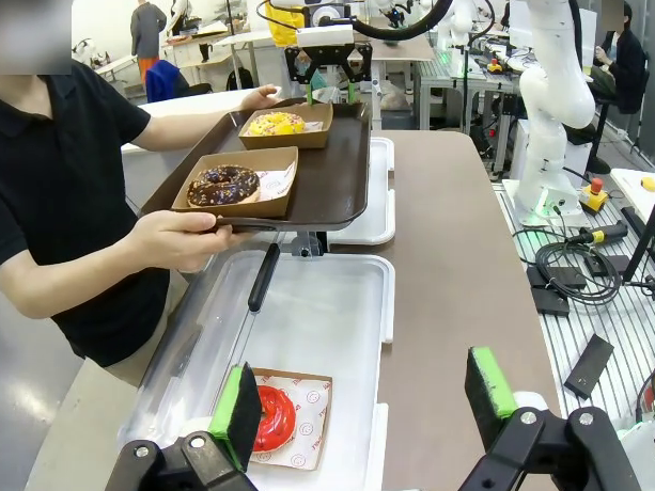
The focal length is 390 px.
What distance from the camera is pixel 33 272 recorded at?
39.0 centimetres

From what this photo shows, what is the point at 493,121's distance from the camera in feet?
8.279

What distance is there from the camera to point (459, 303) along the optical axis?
1.977 ft

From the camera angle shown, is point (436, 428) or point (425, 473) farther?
point (436, 428)

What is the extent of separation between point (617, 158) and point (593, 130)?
1254 millimetres

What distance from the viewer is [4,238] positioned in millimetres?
369

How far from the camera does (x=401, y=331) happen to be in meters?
0.573

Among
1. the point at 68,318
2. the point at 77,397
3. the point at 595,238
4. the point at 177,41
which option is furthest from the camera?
the point at 177,41

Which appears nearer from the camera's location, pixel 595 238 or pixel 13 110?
pixel 13 110

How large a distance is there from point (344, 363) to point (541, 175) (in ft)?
2.492

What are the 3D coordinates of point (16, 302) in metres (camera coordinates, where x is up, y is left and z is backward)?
(-0.071, 0.397, -0.378)

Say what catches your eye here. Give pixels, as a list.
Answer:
- red donut (270,415)

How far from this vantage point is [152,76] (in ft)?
9.916

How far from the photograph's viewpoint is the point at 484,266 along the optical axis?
66.4cm

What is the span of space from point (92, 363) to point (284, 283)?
1.499 meters

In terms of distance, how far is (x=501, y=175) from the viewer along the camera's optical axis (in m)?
2.484

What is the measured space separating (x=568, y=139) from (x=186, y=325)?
7.551ft

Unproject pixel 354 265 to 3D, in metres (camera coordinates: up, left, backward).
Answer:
(-0.034, -0.046, -0.666)
